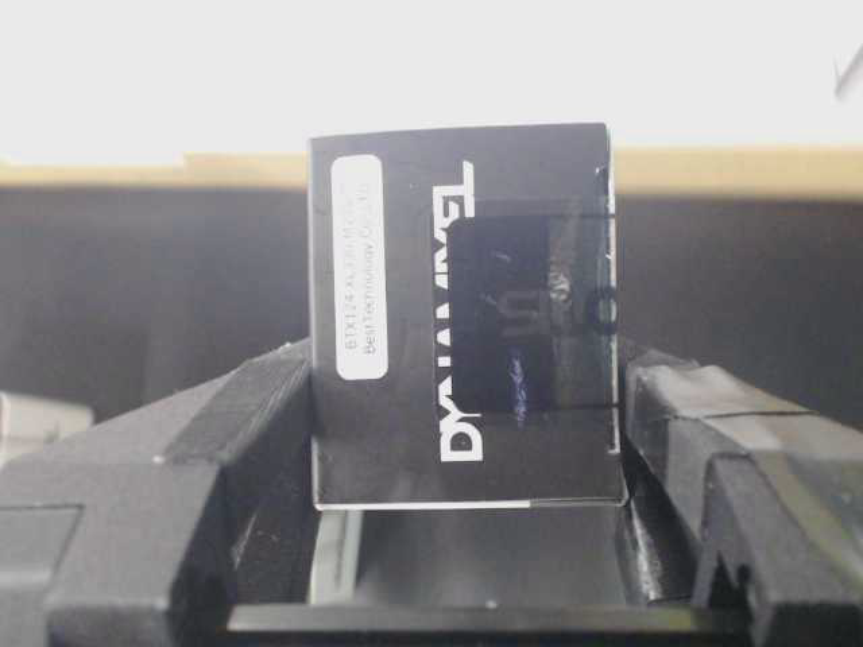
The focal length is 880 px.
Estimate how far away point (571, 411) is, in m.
0.130
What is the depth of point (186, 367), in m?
0.330
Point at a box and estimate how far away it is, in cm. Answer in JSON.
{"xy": [463, 248], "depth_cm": 13.2}
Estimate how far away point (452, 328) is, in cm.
13.2
